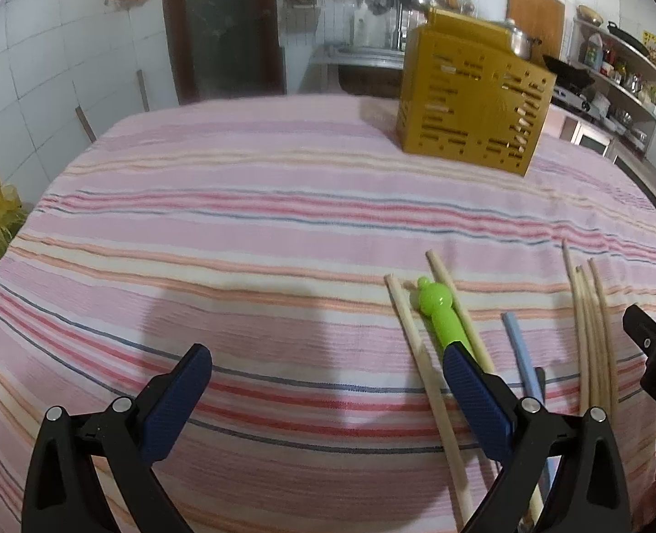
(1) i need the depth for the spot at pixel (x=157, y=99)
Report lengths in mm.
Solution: I'd estimate 1257 millimetres.
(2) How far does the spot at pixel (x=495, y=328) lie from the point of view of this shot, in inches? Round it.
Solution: Roughly 5 inches from the viewpoint.
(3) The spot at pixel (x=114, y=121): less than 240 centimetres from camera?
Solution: Yes.
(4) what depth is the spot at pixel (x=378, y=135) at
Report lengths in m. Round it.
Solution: Around 0.28 metres.
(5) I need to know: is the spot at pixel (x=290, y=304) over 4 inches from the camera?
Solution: Yes.
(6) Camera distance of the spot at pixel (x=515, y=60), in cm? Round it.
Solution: About 16 centimetres.
